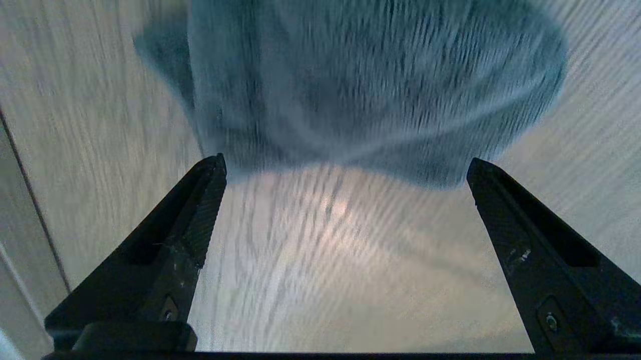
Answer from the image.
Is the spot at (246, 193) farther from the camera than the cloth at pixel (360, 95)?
Yes
